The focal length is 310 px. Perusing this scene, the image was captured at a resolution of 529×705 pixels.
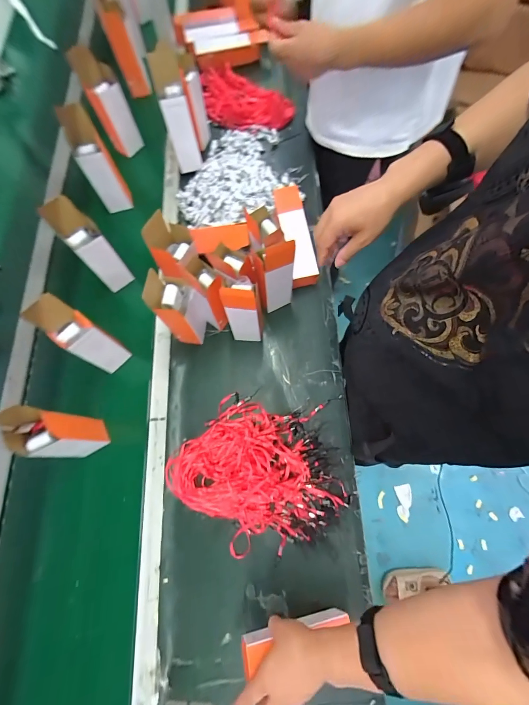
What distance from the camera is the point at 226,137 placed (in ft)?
3.07

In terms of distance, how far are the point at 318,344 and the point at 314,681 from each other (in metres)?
0.58

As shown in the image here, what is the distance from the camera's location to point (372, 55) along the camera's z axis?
0.57 metres

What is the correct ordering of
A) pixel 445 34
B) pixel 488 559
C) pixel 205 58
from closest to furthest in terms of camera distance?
1. pixel 445 34
2. pixel 205 58
3. pixel 488 559

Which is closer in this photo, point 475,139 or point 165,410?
point 475,139

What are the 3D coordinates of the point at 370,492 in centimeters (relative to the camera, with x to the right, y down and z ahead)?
(47.0, 62.0, 135.6)

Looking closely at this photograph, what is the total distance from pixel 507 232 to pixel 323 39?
1.978 feet

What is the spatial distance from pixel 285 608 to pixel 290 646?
176 mm

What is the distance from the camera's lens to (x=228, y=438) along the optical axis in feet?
2.17

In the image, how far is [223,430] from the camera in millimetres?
668

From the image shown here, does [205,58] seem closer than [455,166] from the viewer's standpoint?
No

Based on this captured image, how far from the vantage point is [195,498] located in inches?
24.11

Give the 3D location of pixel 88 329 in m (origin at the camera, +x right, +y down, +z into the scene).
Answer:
(-0.334, -0.043, 0.582)

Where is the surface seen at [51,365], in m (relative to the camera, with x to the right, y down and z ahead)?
(-0.525, 0.032, 0.756)

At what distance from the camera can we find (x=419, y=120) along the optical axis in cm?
72.2

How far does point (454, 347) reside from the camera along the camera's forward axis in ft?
1.03

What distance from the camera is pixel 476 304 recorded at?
0.29 m

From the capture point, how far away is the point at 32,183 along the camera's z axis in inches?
56.19

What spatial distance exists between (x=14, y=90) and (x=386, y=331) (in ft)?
5.28

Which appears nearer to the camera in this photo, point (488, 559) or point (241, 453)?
point (241, 453)

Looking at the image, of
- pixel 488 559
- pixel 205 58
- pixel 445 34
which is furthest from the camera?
pixel 488 559

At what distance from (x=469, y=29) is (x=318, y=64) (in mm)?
249

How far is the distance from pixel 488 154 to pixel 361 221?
0.565 ft
